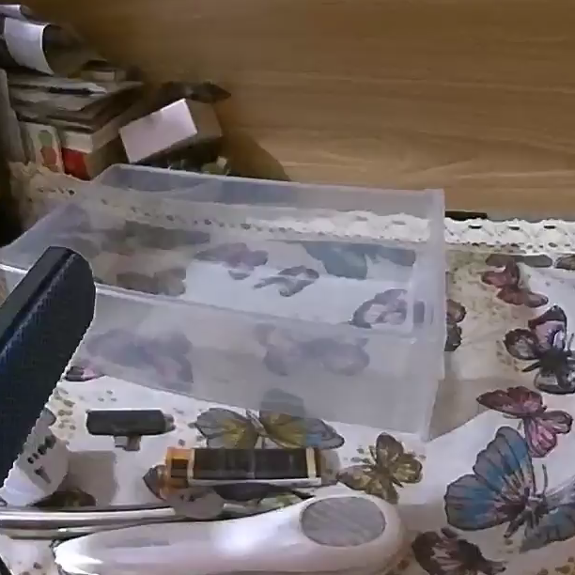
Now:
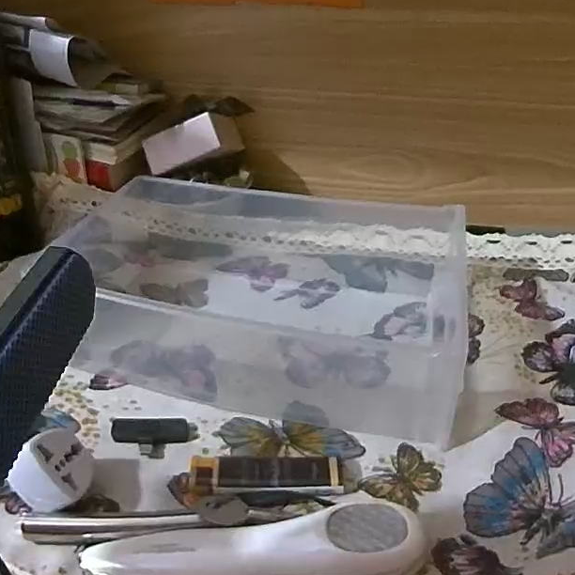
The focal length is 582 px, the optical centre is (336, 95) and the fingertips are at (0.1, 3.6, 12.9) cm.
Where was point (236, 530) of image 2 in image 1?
[211, 524]
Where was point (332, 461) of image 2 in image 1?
[309, 452]
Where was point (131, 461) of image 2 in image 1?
[106, 454]
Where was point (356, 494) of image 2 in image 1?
[334, 486]
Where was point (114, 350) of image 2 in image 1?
[91, 340]
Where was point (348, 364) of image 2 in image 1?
[327, 351]
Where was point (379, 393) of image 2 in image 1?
[357, 381]
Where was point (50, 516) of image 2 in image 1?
[25, 510]
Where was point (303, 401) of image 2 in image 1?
[280, 390]
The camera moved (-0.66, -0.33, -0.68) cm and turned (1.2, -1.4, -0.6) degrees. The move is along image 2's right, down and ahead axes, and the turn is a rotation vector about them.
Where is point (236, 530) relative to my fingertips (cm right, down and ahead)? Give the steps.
Match in image 1: (211, 524)
Lens distortion: too large to triangulate
Estimated depth: about 19.7 cm
Right of the camera: about -4.4 cm
Down from the camera: about 18.8 cm
Offset = (right, down, depth) - fingertips = (-4.4, 18.8, 19.7) - (0.1, 3.6, 12.9) = (-4.5, 15.2, 6.8) cm
Would the fingertips close on that exact spot? no
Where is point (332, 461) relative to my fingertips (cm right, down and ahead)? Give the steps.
Match in image 1: (309, 452)
Lens distortion: too large to triangulate
Estimated depth: about 25.5 cm
Right of the camera: about -0.2 cm
Down from the camera: about 18.8 cm
Offset = (right, down, depth) - fingertips = (-0.2, 18.8, 25.5) - (0.1, 3.6, 12.9) = (-0.3, 15.2, 12.6) cm
Would the fingertips close on that exact spot? no
